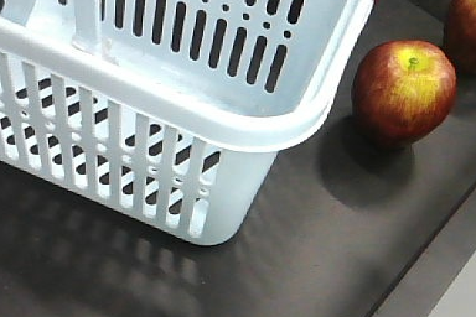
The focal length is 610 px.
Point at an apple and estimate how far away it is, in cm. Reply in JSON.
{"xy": [405, 78], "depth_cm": 44.6}
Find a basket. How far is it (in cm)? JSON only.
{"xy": [153, 94], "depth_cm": 28.4}
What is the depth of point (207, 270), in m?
0.412
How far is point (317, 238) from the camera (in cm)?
44.4
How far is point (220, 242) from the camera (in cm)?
41.3
